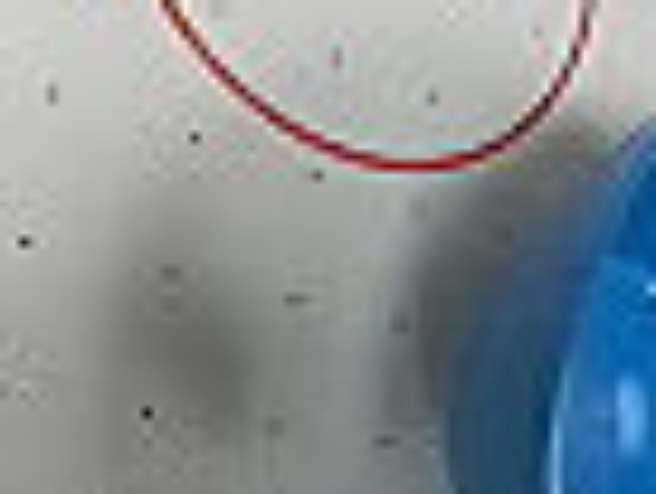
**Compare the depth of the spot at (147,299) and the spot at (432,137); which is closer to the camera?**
The spot at (147,299).

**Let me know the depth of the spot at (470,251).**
196 mm.

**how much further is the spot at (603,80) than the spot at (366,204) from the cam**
39 mm.

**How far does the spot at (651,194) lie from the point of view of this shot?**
203 mm.

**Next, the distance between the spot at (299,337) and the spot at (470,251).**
48 mm.

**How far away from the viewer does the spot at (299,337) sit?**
174 mm.

